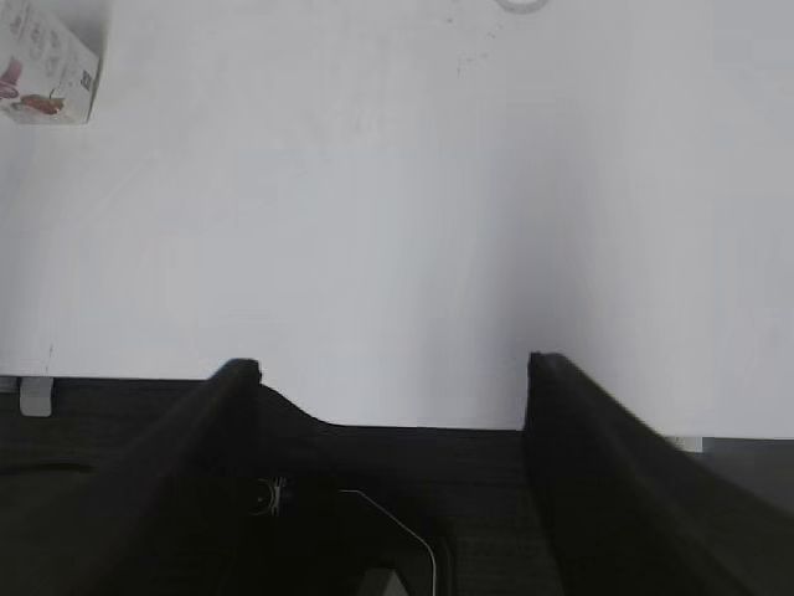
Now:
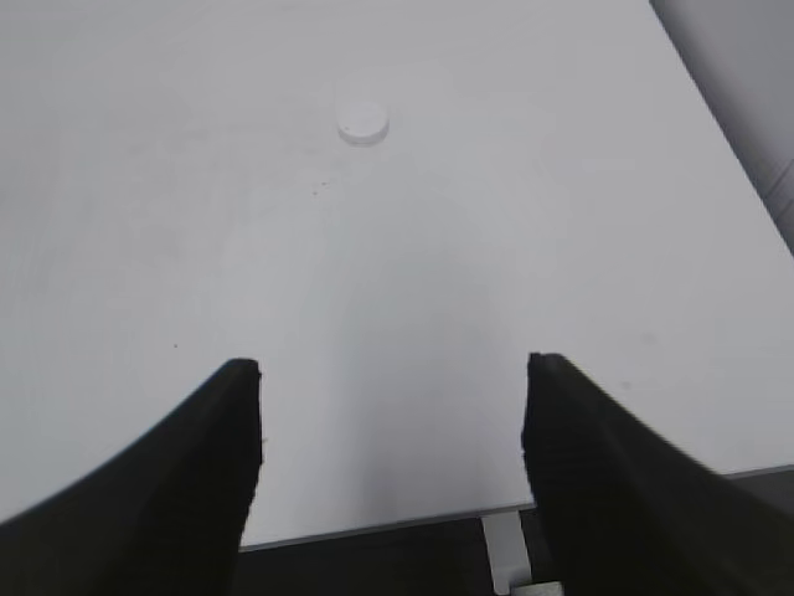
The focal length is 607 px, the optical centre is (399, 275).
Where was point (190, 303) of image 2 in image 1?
[331, 203]
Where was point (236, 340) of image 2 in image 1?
[373, 248]
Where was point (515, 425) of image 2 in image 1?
[643, 375]
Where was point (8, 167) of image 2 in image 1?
[158, 30]
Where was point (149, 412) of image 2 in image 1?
[293, 308]
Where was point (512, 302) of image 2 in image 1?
[666, 241]
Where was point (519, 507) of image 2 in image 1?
hidden
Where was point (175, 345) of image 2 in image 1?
[317, 246]
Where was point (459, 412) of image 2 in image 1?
[587, 353]
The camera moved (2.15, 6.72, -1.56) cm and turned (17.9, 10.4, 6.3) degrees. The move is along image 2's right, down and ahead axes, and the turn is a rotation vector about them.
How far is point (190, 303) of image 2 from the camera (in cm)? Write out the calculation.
Match in image 1: (331, 203)
Lens distortion: small
Corrected for the turn = (331, 203) rotated by (-17.9, -10.4, -6.3) degrees = (216, 410)
Parallax in y = 410 − 303 = 107 px
Pixels from centre = 410 − 275 = 135 px
Depth = (focal length × move down − pixels from centre × move ahead) ÷ parallax = (607 × 6.72 − 135 × (-1.56)) ÷ 107 = (4079.04 − (-210.6)) ÷ 107 = 4289.64 ÷ 107 = 40.1 cm
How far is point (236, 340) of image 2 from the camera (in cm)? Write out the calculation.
Match in image 1: (373, 248)
Lens distortion: small
Corrected for the turn = (373, 248) rotated by (-17.9, -10.4, -6.3) degrees = (265, 453)
Parallax in y = 453 − 340 = 113 px
Pixels from centre = 453 − 275 = 178 px
Depth = (focal length × move down − pixels from centre × move ahead) ÷ parallax = (607 × 6.72 − 178 × (-1.56)) ÷ 113 = (4079.04 − (-277.68)) ÷ 113 = 4356.72 ÷ 113 = 38.6 cm
